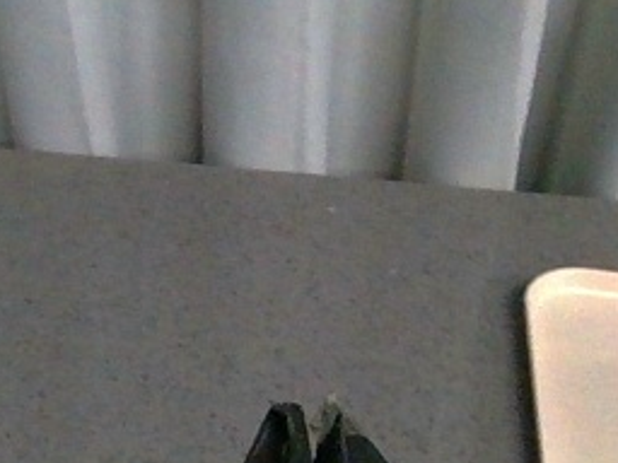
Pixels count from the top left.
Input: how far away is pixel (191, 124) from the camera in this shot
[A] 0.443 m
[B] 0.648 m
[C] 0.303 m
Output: [B]
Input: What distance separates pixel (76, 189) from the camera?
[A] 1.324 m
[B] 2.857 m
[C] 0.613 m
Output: [C]
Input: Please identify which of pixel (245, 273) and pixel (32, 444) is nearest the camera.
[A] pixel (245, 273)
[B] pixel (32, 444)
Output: [B]
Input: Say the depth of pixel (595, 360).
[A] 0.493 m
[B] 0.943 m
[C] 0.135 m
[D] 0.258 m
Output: [A]
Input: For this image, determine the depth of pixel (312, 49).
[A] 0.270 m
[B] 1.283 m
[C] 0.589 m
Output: [C]
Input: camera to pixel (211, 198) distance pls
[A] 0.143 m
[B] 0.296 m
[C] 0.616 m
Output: [C]
